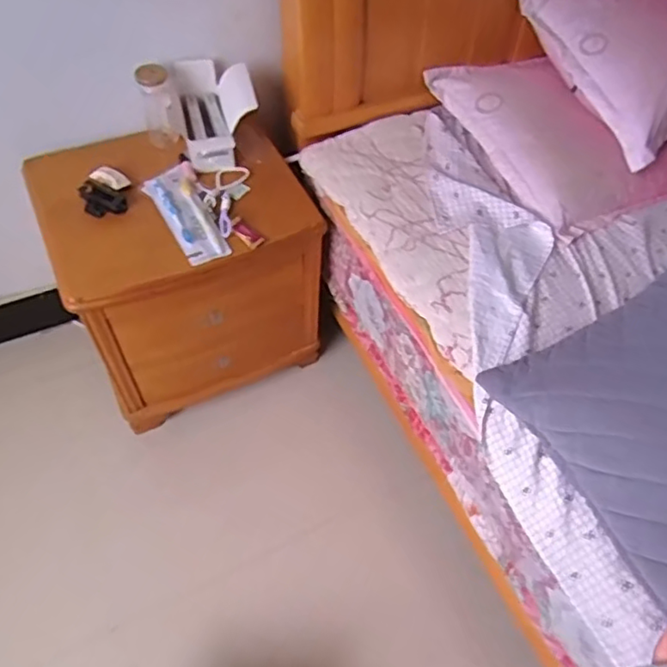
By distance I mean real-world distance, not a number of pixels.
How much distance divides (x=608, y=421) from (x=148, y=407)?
962 millimetres

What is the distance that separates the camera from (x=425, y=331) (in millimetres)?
1007

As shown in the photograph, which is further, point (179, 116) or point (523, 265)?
point (179, 116)

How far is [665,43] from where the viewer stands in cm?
110.4

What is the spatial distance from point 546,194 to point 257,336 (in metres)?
0.66

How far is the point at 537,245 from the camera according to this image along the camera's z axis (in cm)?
107.0

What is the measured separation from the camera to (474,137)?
1.19 m

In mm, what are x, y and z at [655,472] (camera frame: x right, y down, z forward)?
(396, 171, 727)

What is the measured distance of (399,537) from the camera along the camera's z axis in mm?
1506

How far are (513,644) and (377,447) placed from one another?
1.808 feet

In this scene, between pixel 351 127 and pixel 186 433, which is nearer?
pixel 351 127

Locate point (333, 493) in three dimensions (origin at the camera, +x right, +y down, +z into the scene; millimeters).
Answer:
(1, 405, 1530)

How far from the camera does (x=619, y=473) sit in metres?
0.74

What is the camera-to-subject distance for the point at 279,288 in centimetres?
124.5

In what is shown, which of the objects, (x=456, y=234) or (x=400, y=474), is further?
(x=400, y=474)

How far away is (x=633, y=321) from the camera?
0.84 metres

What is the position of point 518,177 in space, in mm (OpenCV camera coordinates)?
(347, -292, 1128)

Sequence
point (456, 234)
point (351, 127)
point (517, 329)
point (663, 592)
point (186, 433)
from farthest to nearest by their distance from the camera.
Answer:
1. point (186, 433)
2. point (351, 127)
3. point (456, 234)
4. point (517, 329)
5. point (663, 592)

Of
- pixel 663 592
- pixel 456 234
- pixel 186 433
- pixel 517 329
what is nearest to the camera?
pixel 663 592

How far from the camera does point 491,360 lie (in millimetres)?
944

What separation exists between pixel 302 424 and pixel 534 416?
80.1cm

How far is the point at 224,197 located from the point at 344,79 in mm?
339

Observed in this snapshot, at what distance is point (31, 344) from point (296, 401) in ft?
2.80
